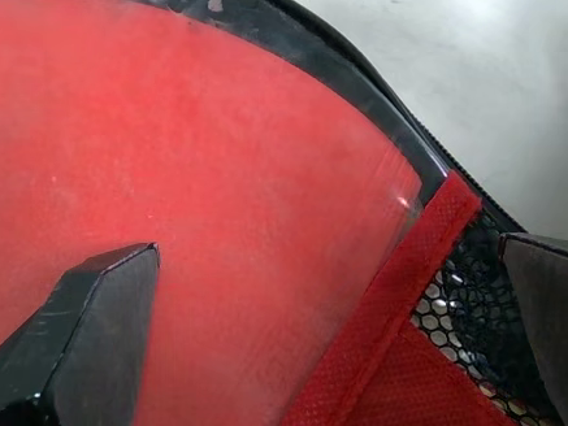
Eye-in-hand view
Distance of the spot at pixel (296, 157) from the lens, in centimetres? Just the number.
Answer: 12.8
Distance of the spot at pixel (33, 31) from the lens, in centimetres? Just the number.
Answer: 12.1
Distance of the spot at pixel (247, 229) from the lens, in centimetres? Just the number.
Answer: 11.8
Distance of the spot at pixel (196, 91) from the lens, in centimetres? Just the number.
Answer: 12.9
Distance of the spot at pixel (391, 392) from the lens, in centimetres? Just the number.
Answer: 10.5
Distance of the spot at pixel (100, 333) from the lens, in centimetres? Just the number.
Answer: 7.4
